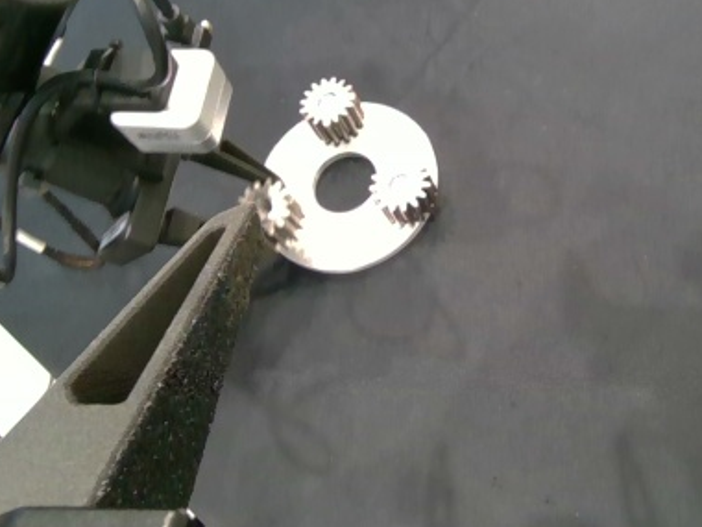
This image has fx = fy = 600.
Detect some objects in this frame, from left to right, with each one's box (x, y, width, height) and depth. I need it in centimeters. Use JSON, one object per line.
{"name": "small white gear", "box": [240, 181, 63, 63], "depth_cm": 42.9}
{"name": "white round plate", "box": [264, 102, 174, 172], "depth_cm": 42.4}
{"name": "small white gear", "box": [301, 78, 63, 68], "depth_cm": 43.3}
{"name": "small white gear", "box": [369, 168, 69, 58], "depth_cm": 39.9}

